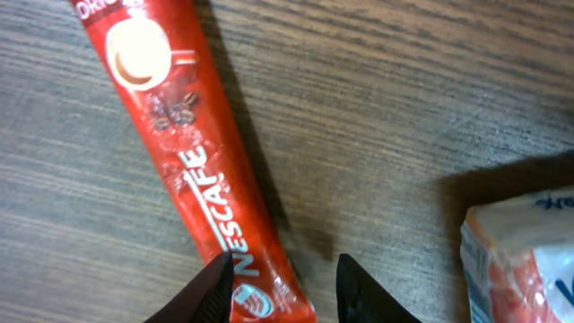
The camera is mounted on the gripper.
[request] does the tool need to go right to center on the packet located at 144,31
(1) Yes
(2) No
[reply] 2
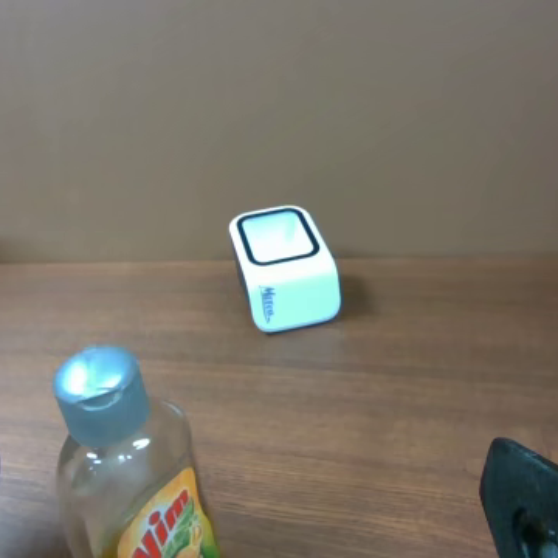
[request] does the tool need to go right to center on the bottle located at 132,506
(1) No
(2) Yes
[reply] 1
